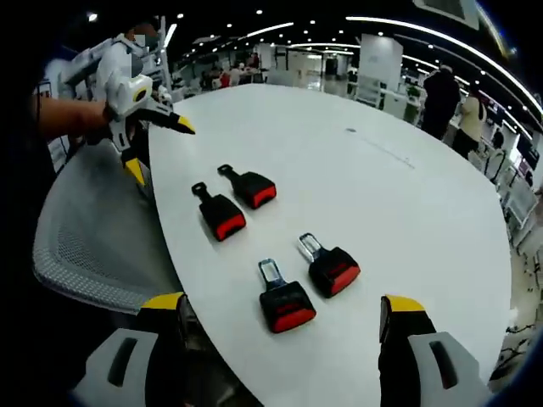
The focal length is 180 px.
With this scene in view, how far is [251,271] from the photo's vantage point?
21.8 cm

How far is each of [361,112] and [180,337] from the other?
2.989ft

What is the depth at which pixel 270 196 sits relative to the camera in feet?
0.971

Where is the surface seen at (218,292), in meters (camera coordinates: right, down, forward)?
(-0.072, 0.103, 0.199)

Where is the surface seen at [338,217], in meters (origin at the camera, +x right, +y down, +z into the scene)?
(0.097, 0.012, 0.269)

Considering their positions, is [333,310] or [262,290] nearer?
[333,310]

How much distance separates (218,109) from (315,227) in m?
0.855

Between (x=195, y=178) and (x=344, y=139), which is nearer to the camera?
(x=195, y=178)

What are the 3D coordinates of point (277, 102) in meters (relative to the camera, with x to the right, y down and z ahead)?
(0.006, -0.552, 0.804)

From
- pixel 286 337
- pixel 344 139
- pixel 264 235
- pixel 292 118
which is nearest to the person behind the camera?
pixel 286 337

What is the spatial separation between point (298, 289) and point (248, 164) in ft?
0.963

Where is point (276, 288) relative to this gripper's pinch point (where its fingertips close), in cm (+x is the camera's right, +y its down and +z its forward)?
(-0.5, 2.6, 6.1)

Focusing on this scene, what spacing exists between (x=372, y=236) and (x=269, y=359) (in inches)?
8.53

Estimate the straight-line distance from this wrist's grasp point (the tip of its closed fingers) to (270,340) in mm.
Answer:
87

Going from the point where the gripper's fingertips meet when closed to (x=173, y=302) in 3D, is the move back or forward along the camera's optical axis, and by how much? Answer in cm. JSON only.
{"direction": "back", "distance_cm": 4.1}

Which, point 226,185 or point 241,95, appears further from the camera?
point 241,95

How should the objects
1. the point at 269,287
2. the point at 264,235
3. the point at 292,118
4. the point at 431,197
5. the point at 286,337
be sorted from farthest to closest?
the point at 292,118 → the point at 431,197 → the point at 264,235 → the point at 269,287 → the point at 286,337

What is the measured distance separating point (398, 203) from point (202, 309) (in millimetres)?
359

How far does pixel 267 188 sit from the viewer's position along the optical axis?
0.287 meters

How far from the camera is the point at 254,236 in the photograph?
10.05 inches

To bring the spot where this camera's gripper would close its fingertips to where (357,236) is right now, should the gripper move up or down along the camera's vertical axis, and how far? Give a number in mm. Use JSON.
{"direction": "up", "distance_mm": 23}

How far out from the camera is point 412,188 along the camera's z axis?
1.013ft

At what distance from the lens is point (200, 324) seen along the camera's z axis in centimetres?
16.9

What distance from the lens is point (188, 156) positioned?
1.474ft

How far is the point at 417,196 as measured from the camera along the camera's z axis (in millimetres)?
292

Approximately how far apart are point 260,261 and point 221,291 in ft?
0.211

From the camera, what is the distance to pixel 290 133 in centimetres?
49.3
